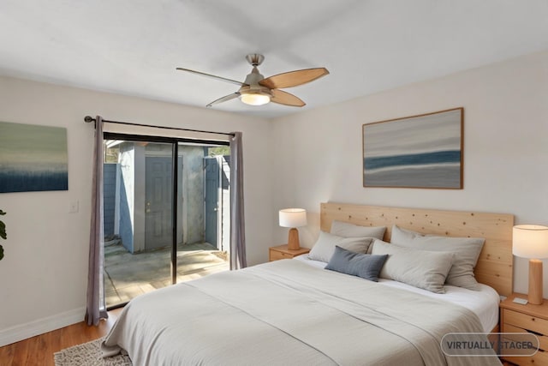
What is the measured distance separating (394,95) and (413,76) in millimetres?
382

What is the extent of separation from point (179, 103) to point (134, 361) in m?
2.82

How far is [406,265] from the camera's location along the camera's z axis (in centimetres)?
259

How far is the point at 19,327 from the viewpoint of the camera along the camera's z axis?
282cm

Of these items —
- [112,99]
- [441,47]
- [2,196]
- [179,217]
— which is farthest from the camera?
[179,217]

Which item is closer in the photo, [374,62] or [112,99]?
[374,62]

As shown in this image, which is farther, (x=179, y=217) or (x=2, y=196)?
(x=179, y=217)

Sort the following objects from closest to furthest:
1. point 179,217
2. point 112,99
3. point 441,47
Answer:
point 441,47 < point 112,99 < point 179,217

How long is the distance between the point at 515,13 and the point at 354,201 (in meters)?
2.32

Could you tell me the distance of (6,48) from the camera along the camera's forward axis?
2209mm

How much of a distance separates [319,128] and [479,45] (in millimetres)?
2071

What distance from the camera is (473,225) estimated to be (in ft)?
8.94

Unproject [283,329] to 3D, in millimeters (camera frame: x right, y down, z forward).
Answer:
(58, 865, 1778)

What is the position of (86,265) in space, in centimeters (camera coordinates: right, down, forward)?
(-200, 88, 321)

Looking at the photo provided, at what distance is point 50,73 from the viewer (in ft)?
8.87

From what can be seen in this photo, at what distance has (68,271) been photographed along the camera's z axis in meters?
3.11

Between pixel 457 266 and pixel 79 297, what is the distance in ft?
12.1

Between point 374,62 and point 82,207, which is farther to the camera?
point 82,207

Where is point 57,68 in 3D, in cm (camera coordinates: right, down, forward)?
(-186, -99, 259)

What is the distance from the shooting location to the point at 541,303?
2.28m

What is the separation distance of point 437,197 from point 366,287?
1251 millimetres

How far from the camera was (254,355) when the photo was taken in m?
1.54

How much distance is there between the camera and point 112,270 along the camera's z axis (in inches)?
144
